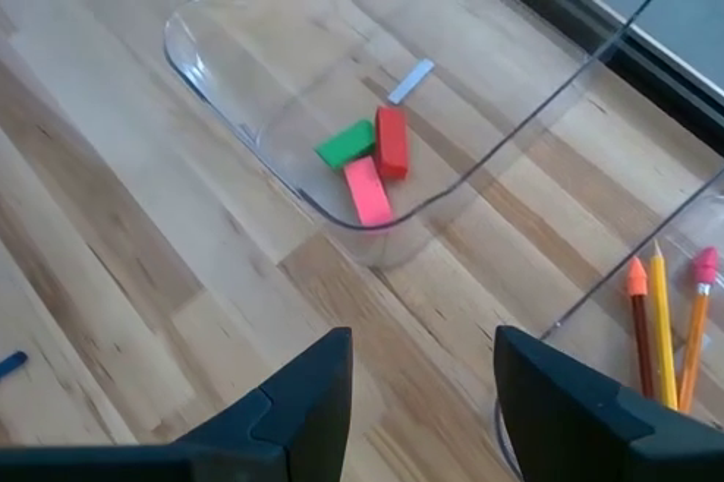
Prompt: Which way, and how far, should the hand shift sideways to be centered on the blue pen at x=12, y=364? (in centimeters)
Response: 25.0 cm to the left to line up with the blue pen at x=12, y=364.

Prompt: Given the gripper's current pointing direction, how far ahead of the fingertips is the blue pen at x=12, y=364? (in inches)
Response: Something like 6.5 in.

